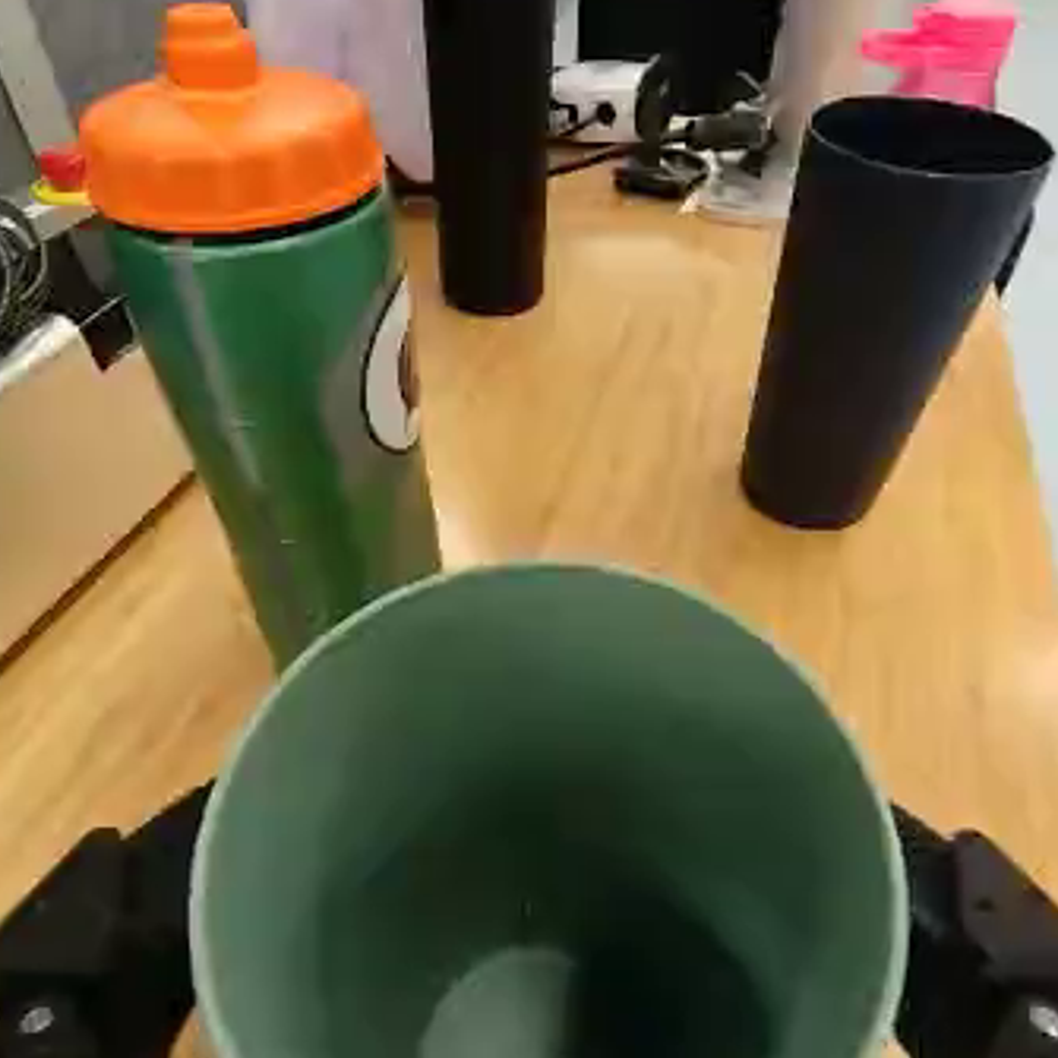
### For a person standing where the camera is and facing the same way, which hand, left or right, is farther from the dark tumbler?
left

### To switch this shot from landscape to portrait, suppose you rotate it a quarter turn to the left, counterclockwise. Would the green cup then sit above or below the dark tumbler?
below

### In a re-render with exponential distance fog, which would show stronger contrast, the dark tumbler or the black flask?
the dark tumbler

### Which is safer from a crop that removes the bottom part of the photo, the black flask or the dark tumbler?
the black flask

### A laser rangefinder at the camera fires one pulse that strikes both the green cup and the dark tumbler. Does the reflection off the green cup come back earlier?
yes

